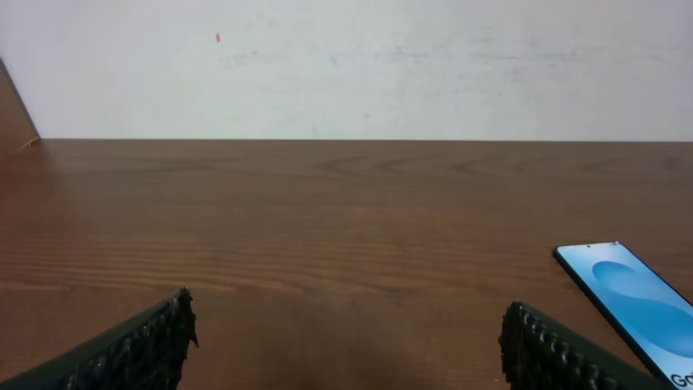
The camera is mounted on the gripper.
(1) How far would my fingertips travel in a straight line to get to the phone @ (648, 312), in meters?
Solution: ~0.327m
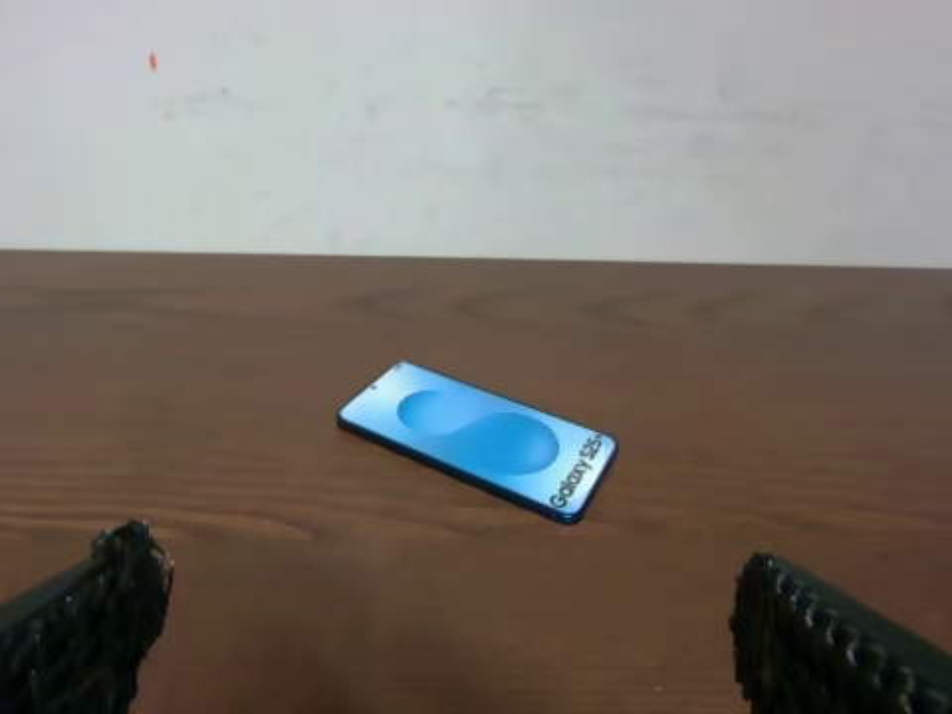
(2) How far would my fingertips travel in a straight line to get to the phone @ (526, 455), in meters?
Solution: ~0.280m
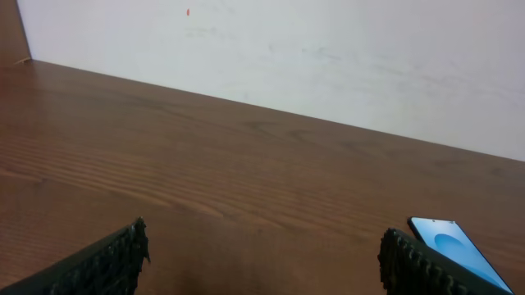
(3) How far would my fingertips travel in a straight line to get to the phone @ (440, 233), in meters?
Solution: ~0.364m
